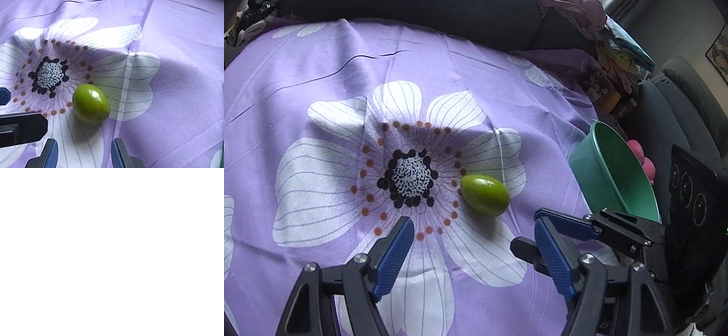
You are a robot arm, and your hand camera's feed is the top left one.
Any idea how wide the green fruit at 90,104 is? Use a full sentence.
The estimated width of the green fruit at 90,104 is 32 millimeters.
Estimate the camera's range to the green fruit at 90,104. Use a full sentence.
The depth of the green fruit at 90,104 is 153 millimeters.
